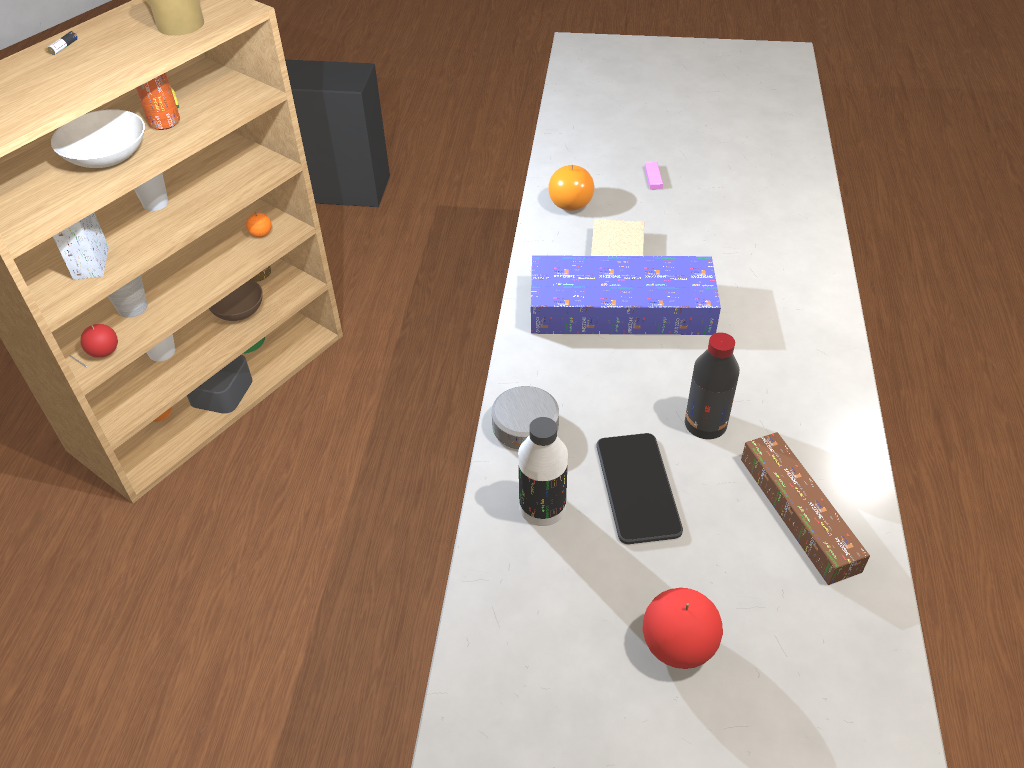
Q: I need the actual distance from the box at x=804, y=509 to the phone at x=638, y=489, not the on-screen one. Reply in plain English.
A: It comes to 0.19 m.
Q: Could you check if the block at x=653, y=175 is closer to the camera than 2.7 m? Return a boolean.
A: true
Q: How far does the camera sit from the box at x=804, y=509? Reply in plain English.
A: Around 1.07 m.
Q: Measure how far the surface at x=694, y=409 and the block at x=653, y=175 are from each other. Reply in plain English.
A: The distance is about 0.54 m.
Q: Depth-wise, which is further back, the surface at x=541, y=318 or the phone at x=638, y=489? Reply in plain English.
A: It's the surface at x=541, y=318.
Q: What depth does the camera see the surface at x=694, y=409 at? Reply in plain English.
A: About 1.17 m.
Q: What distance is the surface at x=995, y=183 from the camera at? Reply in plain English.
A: About 3.03 m from the camera.
